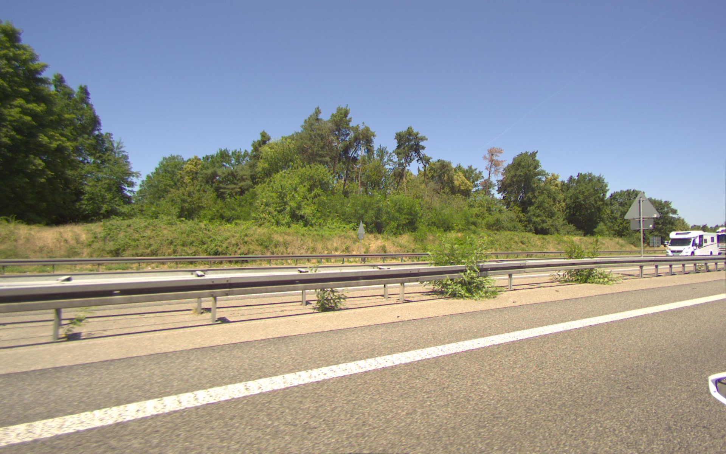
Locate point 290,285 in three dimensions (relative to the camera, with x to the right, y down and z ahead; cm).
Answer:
(-132, 94, 650)

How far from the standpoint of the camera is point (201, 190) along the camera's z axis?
32.0 metres

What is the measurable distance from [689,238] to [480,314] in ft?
147

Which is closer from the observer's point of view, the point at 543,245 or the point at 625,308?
the point at 625,308

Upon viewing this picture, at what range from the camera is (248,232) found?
2955 centimetres

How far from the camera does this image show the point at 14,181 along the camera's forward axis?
25127 mm

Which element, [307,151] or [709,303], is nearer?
[709,303]

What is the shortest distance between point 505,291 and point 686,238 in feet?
138

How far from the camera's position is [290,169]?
47.0m

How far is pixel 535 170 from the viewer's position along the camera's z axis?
7730 cm

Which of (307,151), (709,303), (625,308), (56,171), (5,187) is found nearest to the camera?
(625,308)

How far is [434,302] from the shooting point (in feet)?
24.8

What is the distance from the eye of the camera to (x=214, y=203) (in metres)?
40.4

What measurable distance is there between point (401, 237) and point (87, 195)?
3369 cm

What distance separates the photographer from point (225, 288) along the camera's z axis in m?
5.89

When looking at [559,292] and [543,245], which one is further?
[543,245]

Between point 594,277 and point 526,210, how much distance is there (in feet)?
226

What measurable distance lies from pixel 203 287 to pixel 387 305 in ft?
10.9

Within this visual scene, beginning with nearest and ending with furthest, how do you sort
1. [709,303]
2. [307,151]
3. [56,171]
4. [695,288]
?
[709,303] < [695,288] < [56,171] < [307,151]

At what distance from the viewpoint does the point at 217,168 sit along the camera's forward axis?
62.5 meters

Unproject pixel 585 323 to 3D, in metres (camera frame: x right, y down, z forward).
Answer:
(3.67, 1.50, 6.21)

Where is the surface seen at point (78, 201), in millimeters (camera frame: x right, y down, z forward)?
(-28461, -2644, 36897)

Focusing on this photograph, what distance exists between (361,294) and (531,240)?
4979 cm
